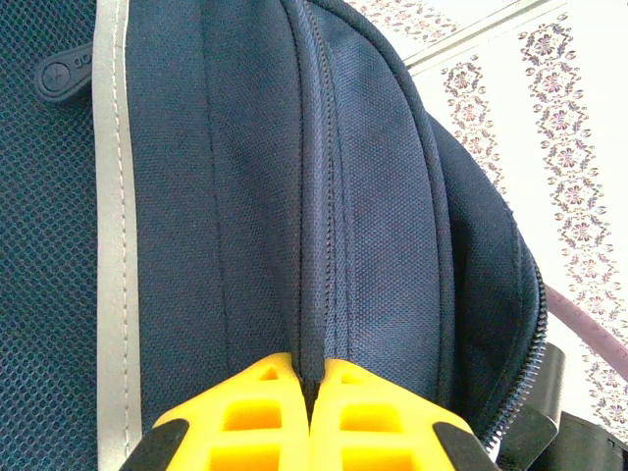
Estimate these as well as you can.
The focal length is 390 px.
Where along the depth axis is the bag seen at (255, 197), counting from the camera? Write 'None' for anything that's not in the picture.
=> about 10.8 cm
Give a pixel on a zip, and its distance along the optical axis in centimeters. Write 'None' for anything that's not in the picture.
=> (313, 379), 7.8 cm
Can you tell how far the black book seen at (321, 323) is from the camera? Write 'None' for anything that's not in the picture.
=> None
